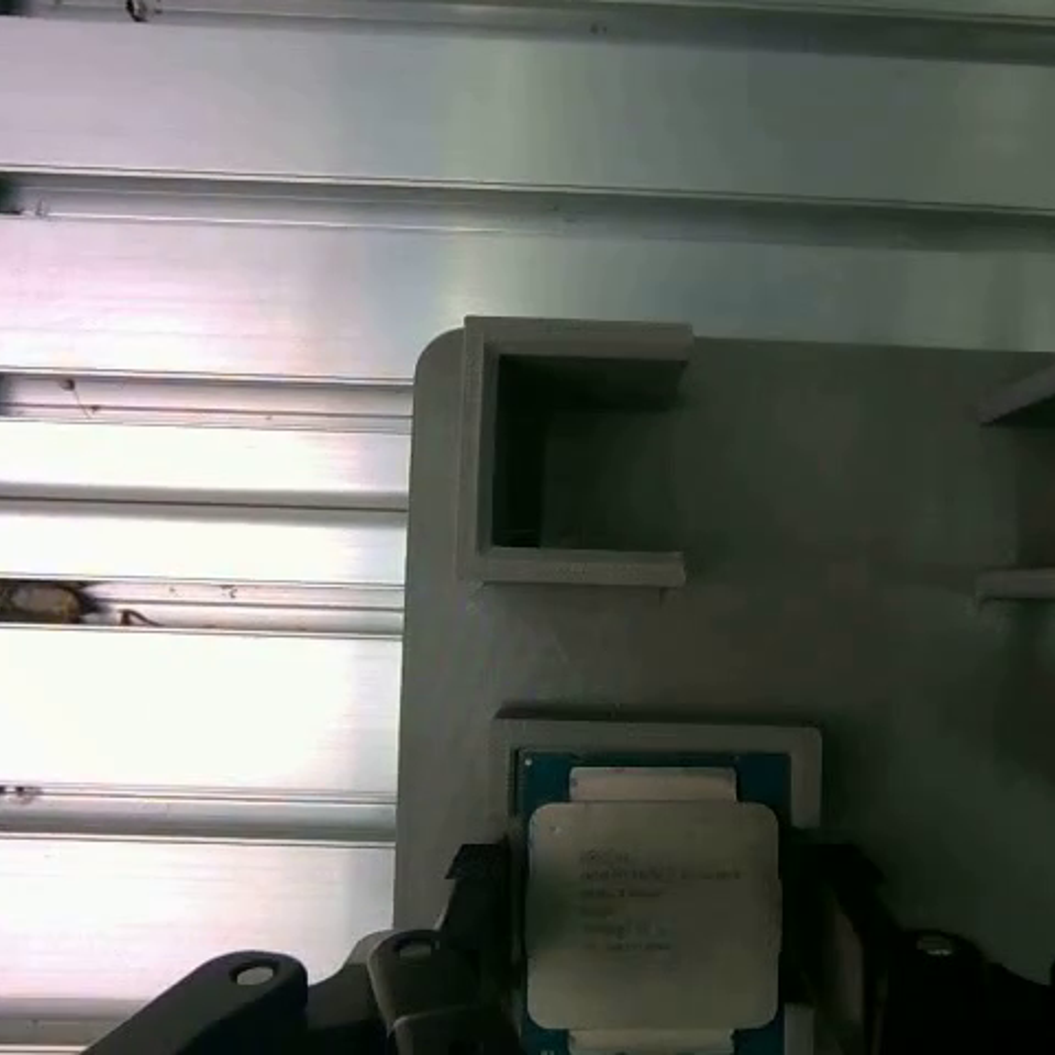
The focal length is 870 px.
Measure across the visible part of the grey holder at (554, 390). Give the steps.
True size ≈ 3.9 cm
Edge pixels: (570, 584), (577, 322)
Apparent size = √((577 - 570)² + (584 - 322)²) = 262 px
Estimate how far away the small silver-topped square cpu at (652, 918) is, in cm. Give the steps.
True size ≈ 4.3 cm
Edge pixels: (526, 918), (779, 918)
Apparent size = 779 - 526 = 253 px
Depth = focal length × true size / apparent size = 870 × 4.3 / 253 = 14.8 cm
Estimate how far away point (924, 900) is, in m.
0.162
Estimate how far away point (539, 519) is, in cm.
16.1
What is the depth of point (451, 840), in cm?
15.8
